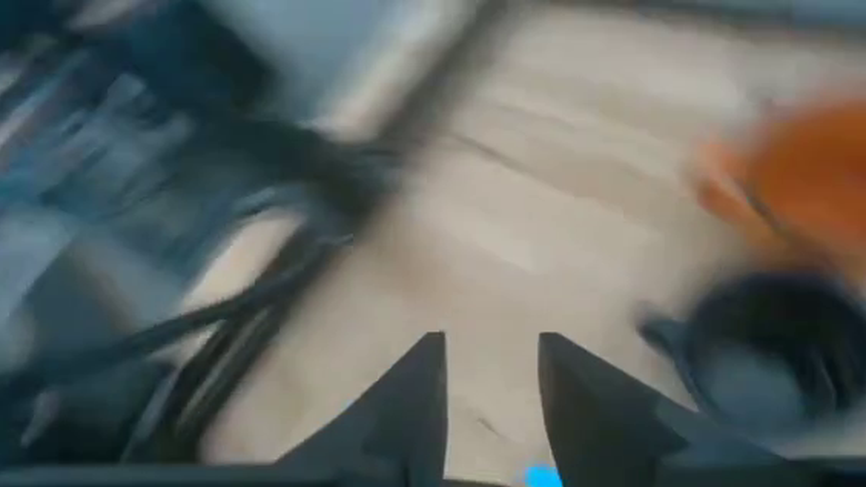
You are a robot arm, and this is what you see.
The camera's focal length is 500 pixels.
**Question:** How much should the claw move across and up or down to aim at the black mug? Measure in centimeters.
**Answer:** right by 19.4 and down by 10.0

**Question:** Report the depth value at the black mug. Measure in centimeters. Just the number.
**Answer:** 30.1

